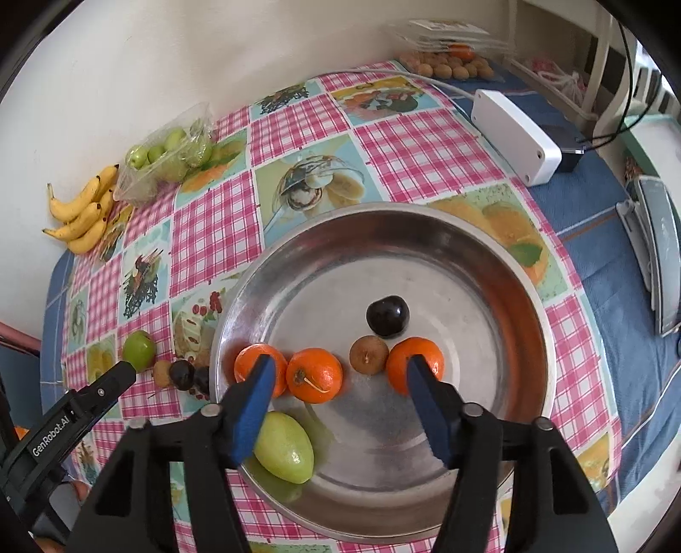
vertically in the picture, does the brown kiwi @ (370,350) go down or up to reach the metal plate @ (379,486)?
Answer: down
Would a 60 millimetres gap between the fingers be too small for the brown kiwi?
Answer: Nope
